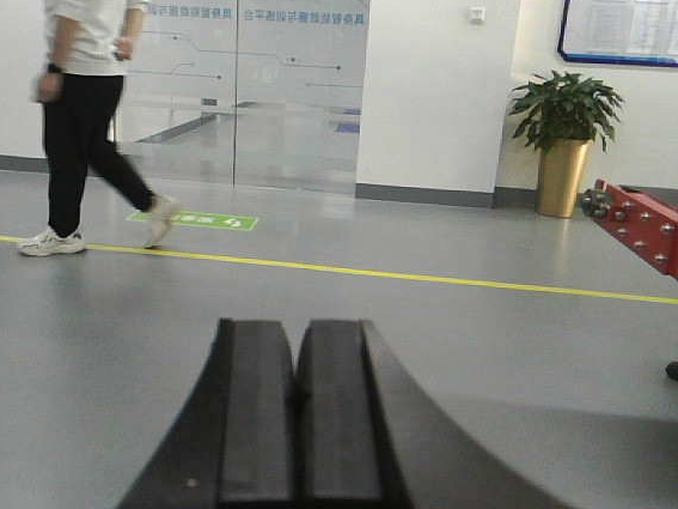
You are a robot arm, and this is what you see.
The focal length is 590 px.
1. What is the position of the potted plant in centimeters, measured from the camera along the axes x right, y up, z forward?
(163.1, 55.7, 357.3)
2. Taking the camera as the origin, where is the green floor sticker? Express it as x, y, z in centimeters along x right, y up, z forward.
(-40.6, -10.9, 335.0)
